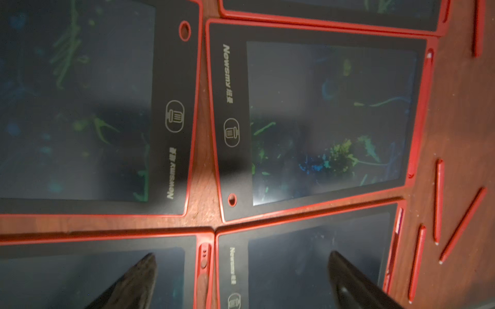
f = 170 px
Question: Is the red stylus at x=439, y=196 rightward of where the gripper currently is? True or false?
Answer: True.

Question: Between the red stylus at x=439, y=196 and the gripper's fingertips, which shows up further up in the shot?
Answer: The red stylus at x=439, y=196.

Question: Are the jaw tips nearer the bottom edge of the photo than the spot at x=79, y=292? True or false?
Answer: False.

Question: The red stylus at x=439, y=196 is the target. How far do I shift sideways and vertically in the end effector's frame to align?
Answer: Right: 23.8 cm, down: 4.5 cm.

